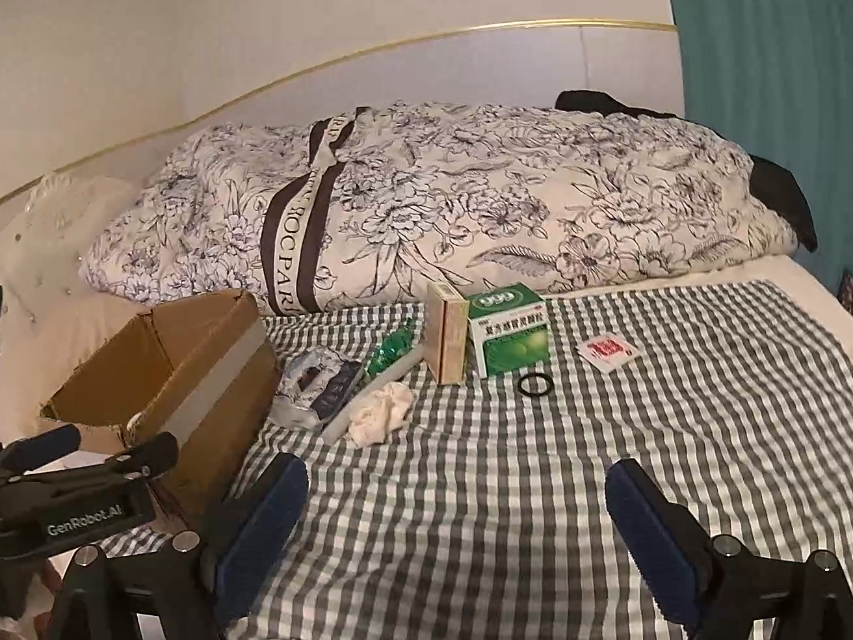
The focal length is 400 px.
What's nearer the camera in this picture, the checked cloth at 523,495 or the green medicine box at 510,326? checked cloth
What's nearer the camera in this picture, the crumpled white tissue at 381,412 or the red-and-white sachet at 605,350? crumpled white tissue
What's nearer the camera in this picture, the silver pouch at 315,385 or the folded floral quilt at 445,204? silver pouch
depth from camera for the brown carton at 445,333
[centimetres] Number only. 43.8
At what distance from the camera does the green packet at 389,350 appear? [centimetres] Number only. 50.2
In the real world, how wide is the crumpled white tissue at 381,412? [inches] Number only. 1.9
